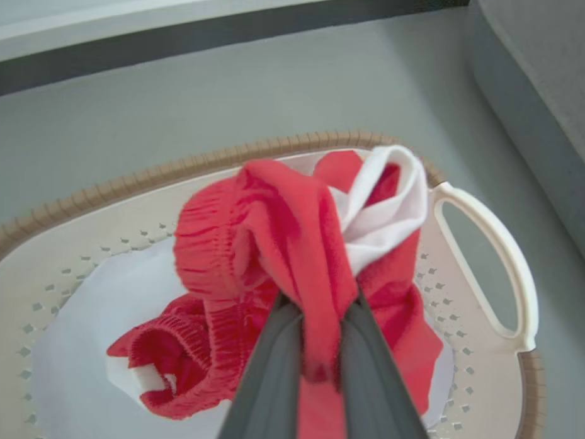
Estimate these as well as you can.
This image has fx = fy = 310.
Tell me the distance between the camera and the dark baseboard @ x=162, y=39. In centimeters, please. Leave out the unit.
37.4
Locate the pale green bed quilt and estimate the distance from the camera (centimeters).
no pale green bed quilt in this image
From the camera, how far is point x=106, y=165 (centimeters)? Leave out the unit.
34.4
